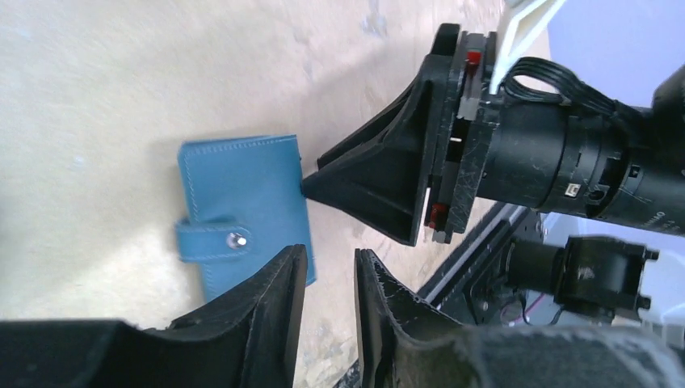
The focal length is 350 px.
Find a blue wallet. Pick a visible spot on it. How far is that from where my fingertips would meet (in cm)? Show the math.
Where the fingertips would meet: at (329, 254), depth ≈ 14.8 cm
Blue wallet: at (241, 173), depth ≈ 20.3 cm
Ahead = object depth − fingertip depth = 20.3 − 14.8 = 5.5 cm
Right of the fingertips ≈ -5.5 cm
Down from the fingertips ≈ -3.8 cm
Total distance = √(ahead² + right² + down²) = √(5.5² + (-5.5)² + (-3.8)²) = 8.7 cm
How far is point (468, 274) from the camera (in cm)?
40.9
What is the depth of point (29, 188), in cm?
15.7
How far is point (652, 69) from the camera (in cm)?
48.0
